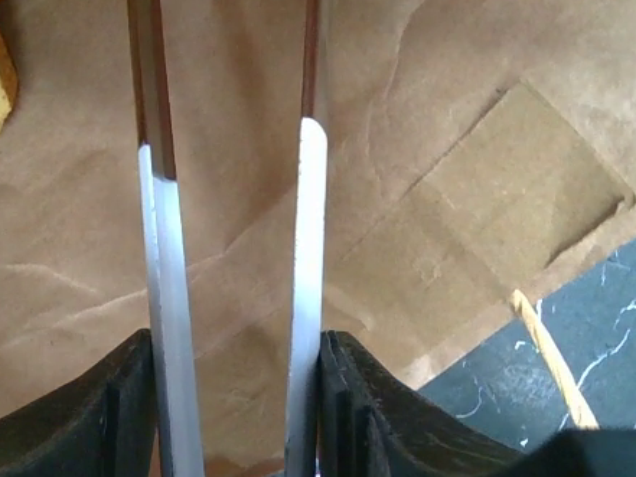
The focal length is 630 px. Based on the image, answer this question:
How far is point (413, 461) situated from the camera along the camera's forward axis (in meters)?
0.067

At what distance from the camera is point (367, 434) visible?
8.9 centimetres

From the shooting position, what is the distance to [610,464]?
3.6cm

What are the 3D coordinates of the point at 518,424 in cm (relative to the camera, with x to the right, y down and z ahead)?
(8.9, 8.3, 28.1)

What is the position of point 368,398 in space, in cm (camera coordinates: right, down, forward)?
(0.8, 2.5, 9.8)

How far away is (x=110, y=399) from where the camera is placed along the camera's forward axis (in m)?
0.100

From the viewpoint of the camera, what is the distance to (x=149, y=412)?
0.132 m

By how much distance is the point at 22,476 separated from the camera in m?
0.062

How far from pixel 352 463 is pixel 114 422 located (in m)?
0.040

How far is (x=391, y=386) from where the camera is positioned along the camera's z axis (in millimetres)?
106

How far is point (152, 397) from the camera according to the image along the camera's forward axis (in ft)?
0.445

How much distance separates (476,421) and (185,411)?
0.618 feet

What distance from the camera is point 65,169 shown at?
244 millimetres

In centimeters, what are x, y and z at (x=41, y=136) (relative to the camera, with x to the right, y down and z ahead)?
(-11.0, -4.0, 24.2)

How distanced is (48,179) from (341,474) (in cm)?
18.5
